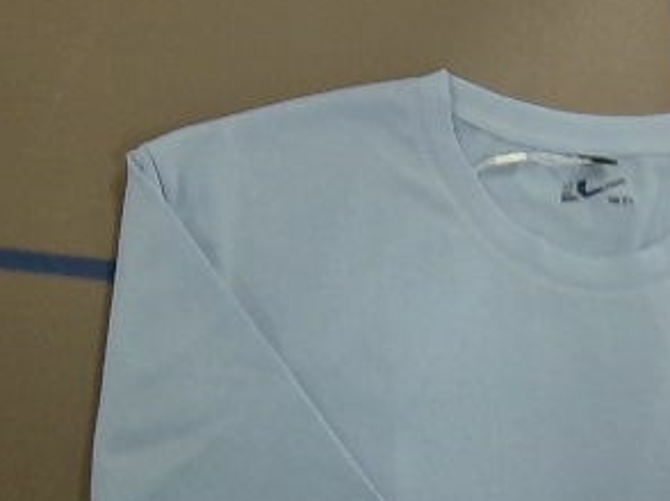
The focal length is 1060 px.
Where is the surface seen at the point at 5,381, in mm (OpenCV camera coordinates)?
(-141, 56, 456)

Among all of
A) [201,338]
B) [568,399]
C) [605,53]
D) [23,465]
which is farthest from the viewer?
[605,53]

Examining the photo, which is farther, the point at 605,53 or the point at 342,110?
the point at 605,53

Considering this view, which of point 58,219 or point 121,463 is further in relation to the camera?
point 58,219

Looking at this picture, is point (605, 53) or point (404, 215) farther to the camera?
point (605, 53)

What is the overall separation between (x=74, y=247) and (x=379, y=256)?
143 mm

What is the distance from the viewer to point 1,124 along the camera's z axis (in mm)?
496

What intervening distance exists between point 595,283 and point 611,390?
0.056 meters

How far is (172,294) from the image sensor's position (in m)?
0.482

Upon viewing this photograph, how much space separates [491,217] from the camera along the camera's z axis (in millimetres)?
535

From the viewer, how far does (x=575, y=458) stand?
501mm

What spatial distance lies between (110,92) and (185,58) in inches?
1.64

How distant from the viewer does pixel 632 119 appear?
1.895 feet

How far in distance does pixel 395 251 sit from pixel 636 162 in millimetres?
149

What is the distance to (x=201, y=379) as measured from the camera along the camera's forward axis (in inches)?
18.61

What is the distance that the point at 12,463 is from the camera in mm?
446

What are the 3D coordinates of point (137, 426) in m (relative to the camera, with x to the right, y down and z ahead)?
(-0.086, 0.077, 0.460)

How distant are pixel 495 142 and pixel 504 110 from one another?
20mm

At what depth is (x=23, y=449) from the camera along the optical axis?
449 millimetres

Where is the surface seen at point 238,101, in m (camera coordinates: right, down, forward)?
(-0.047, -0.073, 0.528)

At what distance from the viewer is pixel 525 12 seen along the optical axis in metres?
0.586

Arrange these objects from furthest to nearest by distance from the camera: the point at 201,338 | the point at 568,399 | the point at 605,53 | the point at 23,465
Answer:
1. the point at 605,53
2. the point at 568,399
3. the point at 201,338
4. the point at 23,465

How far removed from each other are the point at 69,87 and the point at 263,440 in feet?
0.626
